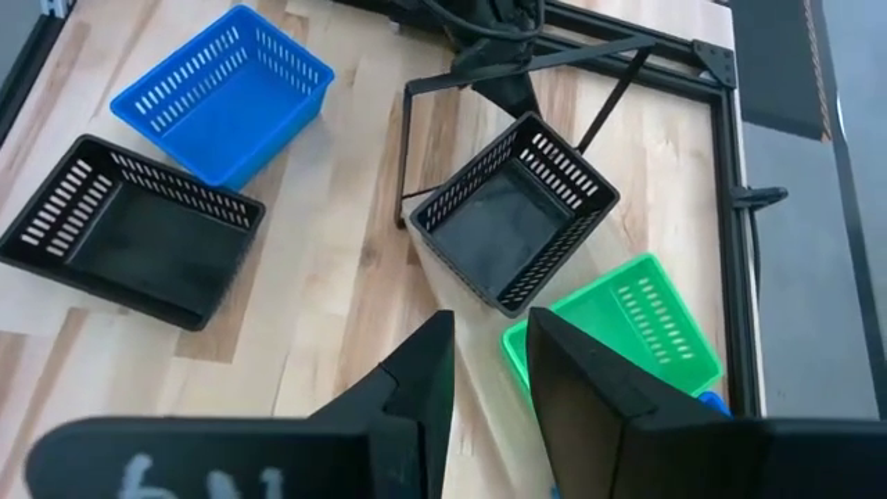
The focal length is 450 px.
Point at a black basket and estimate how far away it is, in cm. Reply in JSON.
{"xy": [513, 214], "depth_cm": 44.9}
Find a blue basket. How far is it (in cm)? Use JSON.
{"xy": [223, 103], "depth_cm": 44.9}
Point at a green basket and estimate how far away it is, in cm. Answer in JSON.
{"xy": [627, 309], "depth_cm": 42.2}
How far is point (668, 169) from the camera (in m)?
0.553
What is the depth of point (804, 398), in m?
1.341
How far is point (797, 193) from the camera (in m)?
1.614
